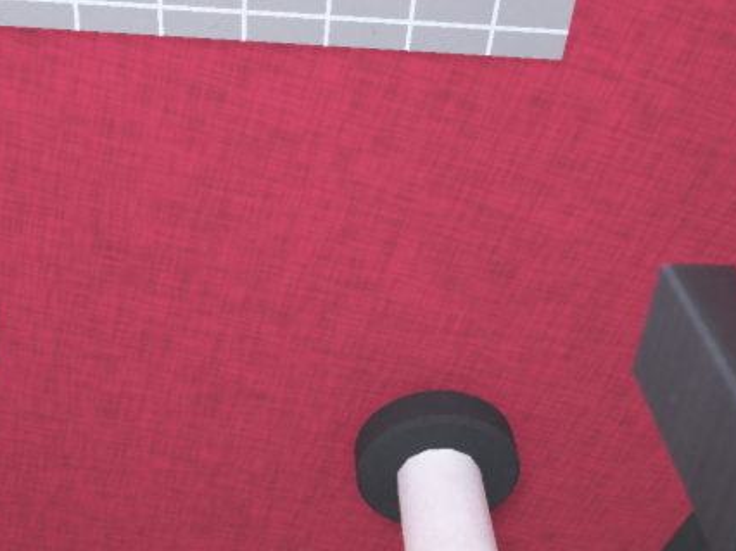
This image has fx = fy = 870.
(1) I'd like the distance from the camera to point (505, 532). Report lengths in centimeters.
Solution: Looks like 54.5 centimeters.
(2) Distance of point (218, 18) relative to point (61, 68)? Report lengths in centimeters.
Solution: 7.1 centimeters or so.
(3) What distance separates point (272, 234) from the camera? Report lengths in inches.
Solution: 16.1 inches from the camera.
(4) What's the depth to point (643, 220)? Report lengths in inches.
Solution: That's 16.4 inches.
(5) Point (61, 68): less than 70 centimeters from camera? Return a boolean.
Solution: True
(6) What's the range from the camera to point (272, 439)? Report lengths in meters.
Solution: Roughly 0.488 meters.
